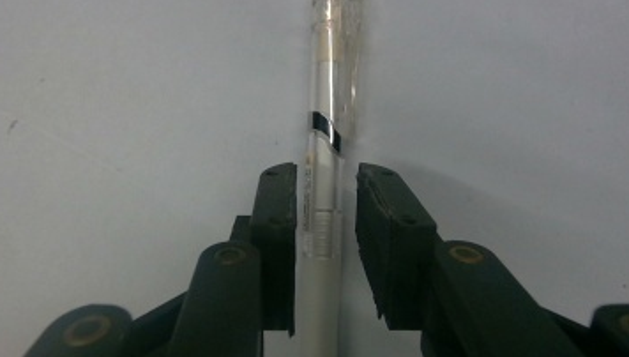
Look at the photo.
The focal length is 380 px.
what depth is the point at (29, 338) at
12.3 cm from the camera.
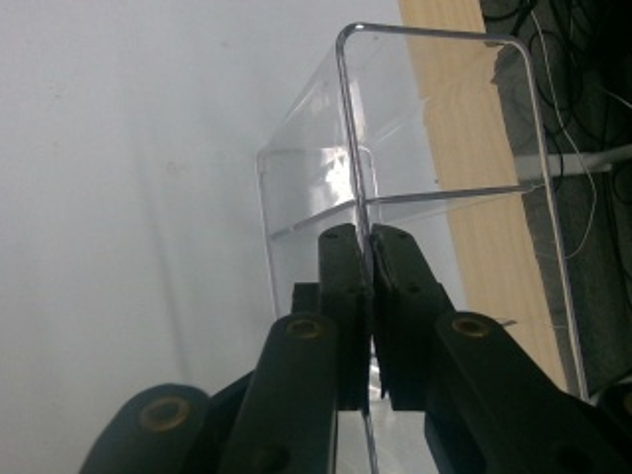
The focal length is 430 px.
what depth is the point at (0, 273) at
15.0 cm from the camera.
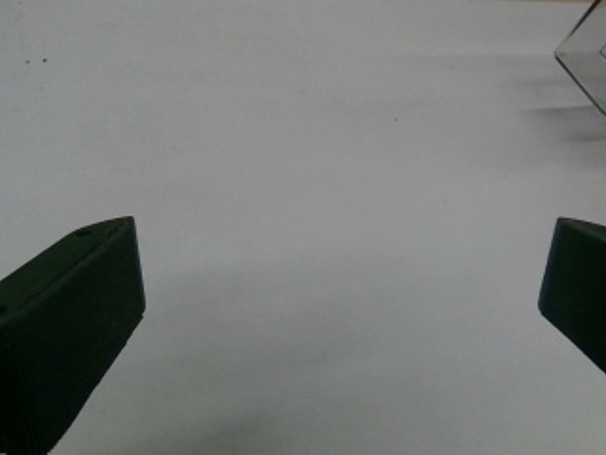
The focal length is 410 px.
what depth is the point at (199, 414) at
13.0 cm from the camera.
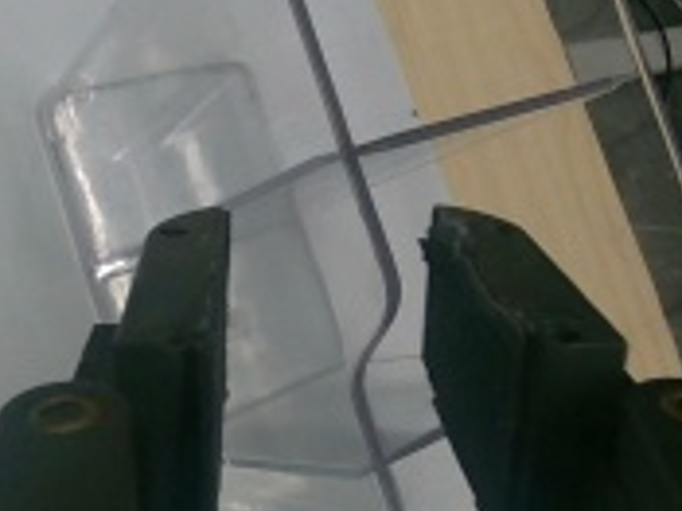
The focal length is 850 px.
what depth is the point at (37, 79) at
18.3 cm from the camera.
